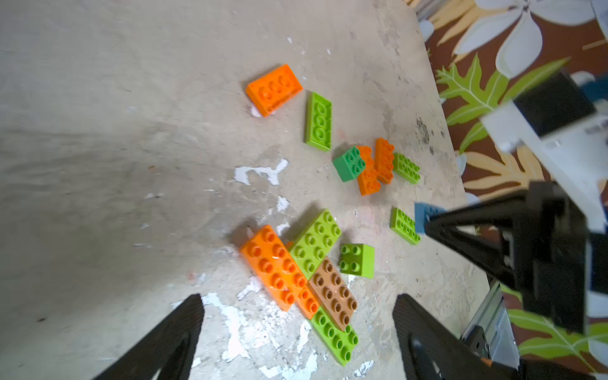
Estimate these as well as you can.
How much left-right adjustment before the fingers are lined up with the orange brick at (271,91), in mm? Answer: Should be 31 millimeters to the left.
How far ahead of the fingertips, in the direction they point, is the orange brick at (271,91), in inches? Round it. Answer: The orange brick at (271,91): 7 inches.
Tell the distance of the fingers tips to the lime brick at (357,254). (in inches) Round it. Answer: My estimate: 6 inches.
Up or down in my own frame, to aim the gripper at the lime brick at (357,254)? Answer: Move the gripper down.
